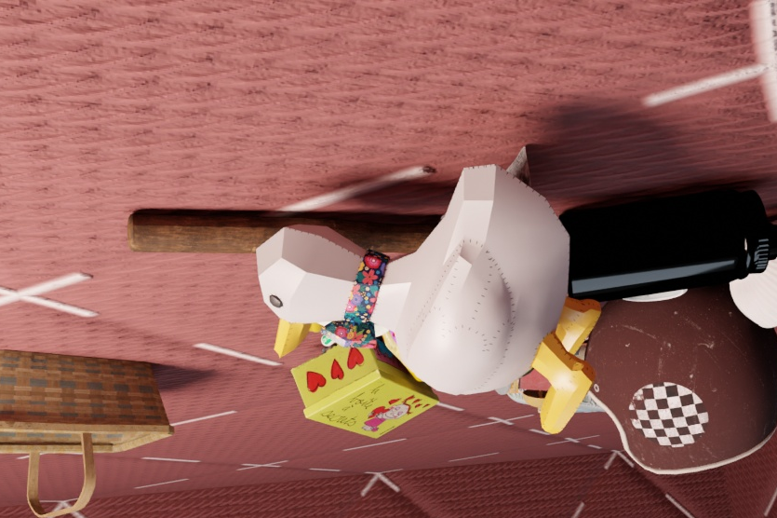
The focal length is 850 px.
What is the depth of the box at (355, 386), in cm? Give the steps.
Edges: (299, 394), (435, 394)
Real span: about 19.0 cm
Span in the image = 435 - 299 = 136 px
Depth = focal length * real span / span in the image = 850 * 19.0 / 136 = 118.8 cm
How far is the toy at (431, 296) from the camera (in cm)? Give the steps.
Edges: (264, 302), (596, 305)
Real span: about 25.2 cm
Span in the image = sqrt((596 - 264)^2 + (305 - 302)^2) = 332 px
Depth = focal length * real span / span in the image = 850 * 25.2 / 332 = 64.5 cm
